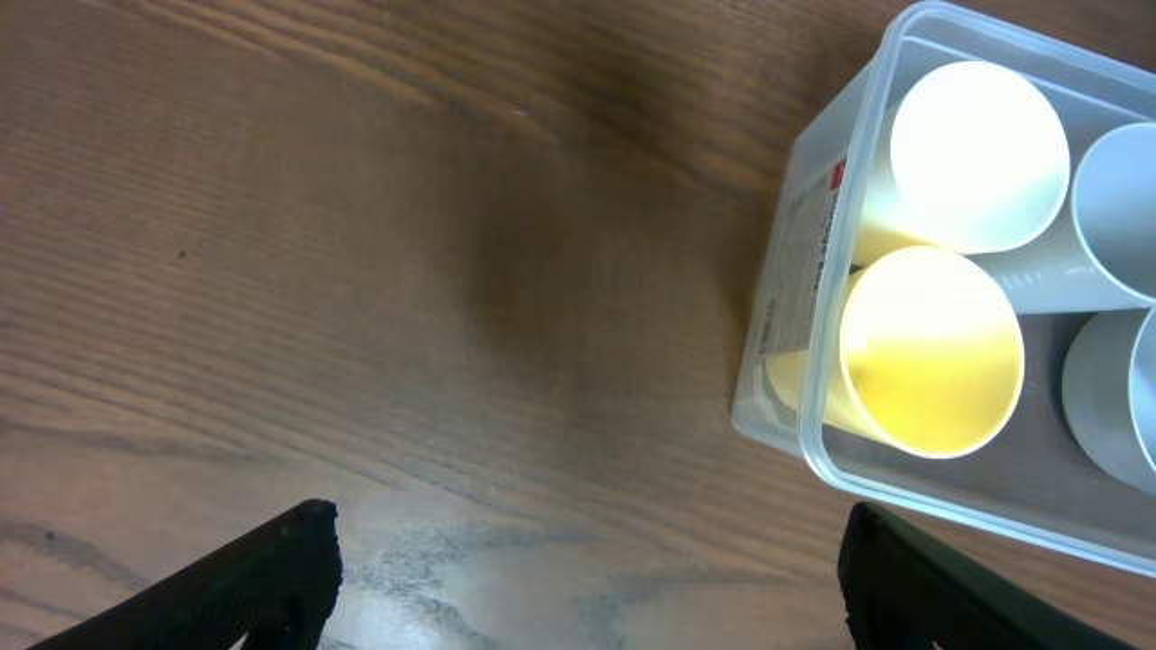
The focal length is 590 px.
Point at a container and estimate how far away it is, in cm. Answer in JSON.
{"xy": [1025, 488], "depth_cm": 30.9}
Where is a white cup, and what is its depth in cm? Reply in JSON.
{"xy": [972, 159], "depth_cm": 22.7}
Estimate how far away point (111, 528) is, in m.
0.25
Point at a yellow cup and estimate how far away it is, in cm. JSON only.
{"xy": [925, 387], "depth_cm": 25.4}
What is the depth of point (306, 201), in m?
0.28
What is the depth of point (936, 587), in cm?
6.8
